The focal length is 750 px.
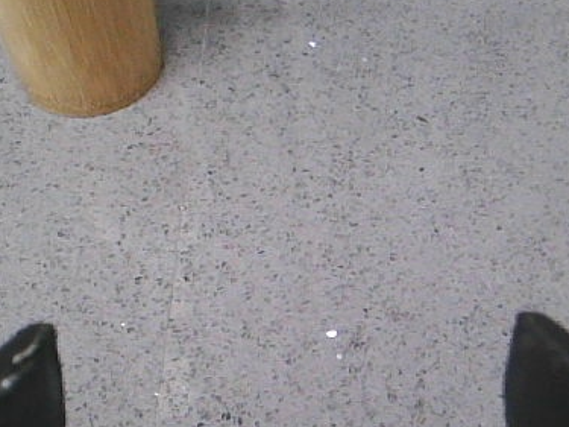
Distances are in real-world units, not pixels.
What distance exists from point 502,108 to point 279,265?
0.155 metres

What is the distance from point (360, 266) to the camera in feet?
1.147

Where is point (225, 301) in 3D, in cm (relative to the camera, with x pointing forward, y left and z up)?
(33.9, 2.7, -3.9)

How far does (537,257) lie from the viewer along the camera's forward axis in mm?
353

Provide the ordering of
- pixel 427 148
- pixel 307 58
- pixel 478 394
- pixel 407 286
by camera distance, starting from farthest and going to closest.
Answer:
1. pixel 307 58
2. pixel 427 148
3. pixel 407 286
4. pixel 478 394

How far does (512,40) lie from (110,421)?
0.993 feet

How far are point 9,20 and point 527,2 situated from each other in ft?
0.982

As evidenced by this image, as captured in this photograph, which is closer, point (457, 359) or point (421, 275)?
point (457, 359)

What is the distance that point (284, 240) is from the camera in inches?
14.05

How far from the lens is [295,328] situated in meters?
0.332

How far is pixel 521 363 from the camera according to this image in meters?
0.111

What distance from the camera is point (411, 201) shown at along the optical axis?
14.58 inches

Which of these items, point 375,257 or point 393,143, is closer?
point 375,257

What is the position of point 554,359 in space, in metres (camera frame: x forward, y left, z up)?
(0.100, -0.035, -0.019)

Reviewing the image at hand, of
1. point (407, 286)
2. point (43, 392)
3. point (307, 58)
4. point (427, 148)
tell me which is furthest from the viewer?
point (307, 58)

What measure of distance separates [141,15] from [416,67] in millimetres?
157

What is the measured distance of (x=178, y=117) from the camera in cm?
39.8

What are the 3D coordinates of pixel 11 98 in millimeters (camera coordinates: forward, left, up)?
(405, 148, 63)

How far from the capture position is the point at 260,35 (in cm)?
43.4

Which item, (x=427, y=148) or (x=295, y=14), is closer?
(x=427, y=148)

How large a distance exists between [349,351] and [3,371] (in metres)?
0.241

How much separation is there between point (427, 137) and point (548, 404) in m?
0.301

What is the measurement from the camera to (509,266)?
351 mm
